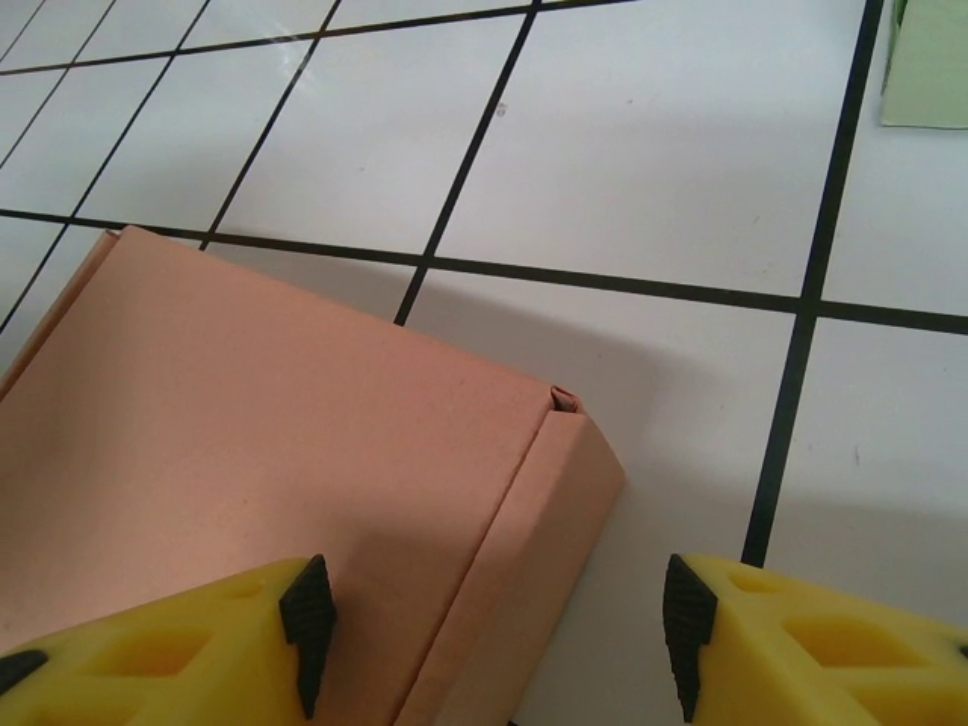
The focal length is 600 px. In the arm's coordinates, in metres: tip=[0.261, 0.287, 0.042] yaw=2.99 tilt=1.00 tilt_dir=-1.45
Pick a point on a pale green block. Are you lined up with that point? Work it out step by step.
Pale green block: at (926, 89)
Where the gripper would land if it went straight down: (496, 589)
Gap right in the image ≈ 0.090 m
Gap up in the image ≈ 0.095 m
Image right, in the arm's axes = (cos(yaw), sin(yaw)) = (cos(2.99), sin(2.99)) = (-0.989, 0.151)
Image up, in the arm's axes = (-sin(yaw), cos(yaw)) = (-0.151, -0.989)
Move = gap right * image right + gap up * image up = 0.090 * (-0.989, 0.151) + 0.095 * (-0.151, -0.989) = (-0.103, -0.080) m
Target = tip + move = (0.261, 0.287) + (-0.103, -0.080) = (0.158, 0.207) m
Distance to move = sqrt((-0.103)^2 + (-0.080)^2) = 0.130 m
Lined up (within 0.02 m)? 0.130 >= 0.02, so no
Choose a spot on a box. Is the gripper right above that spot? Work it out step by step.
Box: at (209, 422)
Where the gripper would land if it went straight down: (496, 589)
Gap right in the image ≈ -0.060 m
Gap up in the image ≈ 0.035 m
Image right, in the arm's axes = (cos(yaw), sin(yaw)) = (cos(2.99), sin(2.99)) = (-0.989, 0.151)
Image up, in the arm's axes = (-sin(yaw), cos(yaw)) = (-0.151, -0.989)
Move = gap right * image right + gap up * image up = -0.060 * (-0.989, 0.151) + 0.035 * (-0.151, -0.989) = (0.054, -0.044) m
Target = tip + move = (0.261, 0.287) + (0.054, -0.044) = (0.315, 0.243) m
Distance to move = sqrt(0.054^2 + (-0.044)^2) = 0.070 m
Lined up (within 0.02 m)? 0.070 >= 0.02, so no
